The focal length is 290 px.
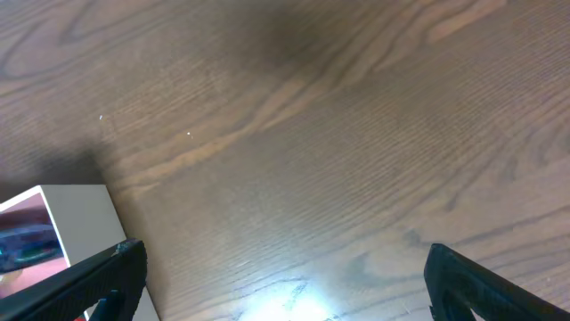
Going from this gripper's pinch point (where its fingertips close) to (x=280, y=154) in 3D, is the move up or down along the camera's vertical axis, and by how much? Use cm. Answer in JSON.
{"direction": "up", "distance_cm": 4.0}

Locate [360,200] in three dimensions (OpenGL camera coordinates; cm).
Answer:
(9.0, -4.7, -33.4)

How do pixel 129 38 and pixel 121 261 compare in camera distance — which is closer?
pixel 121 261

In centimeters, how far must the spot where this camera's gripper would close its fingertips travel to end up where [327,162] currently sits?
25.4

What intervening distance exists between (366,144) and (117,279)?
299mm

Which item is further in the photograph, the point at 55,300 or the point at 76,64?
the point at 76,64

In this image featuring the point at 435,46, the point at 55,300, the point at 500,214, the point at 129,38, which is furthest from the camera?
the point at 129,38

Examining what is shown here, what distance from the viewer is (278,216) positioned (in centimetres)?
34.3

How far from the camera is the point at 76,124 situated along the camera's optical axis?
15.07 inches

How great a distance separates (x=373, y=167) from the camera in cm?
33.5

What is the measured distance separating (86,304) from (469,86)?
39.0 centimetres

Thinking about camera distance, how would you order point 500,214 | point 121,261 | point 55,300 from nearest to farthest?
point 55,300 < point 121,261 < point 500,214

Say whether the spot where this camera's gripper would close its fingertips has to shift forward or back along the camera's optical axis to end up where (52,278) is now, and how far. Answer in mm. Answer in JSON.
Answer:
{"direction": "back", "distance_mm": 25}

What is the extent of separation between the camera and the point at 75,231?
0.291 meters

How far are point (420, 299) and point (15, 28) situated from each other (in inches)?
25.08

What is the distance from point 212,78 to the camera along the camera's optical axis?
36.6 centimetres

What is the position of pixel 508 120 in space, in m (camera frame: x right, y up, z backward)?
(0.256, 0.043, -0.323)

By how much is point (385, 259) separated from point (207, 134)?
0.258m

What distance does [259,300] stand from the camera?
0.337m

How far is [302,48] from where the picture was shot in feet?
1.169

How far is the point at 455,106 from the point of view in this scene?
330mm

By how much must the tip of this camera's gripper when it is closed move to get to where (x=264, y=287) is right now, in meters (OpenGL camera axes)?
(-0.021, -0.115, -0.243)

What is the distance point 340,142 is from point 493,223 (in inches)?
7.47

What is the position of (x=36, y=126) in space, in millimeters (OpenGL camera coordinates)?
(-335, 45, -389)

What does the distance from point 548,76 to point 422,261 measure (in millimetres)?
251

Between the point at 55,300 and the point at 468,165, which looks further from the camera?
the point at 468,165

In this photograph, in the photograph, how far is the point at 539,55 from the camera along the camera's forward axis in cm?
32.5
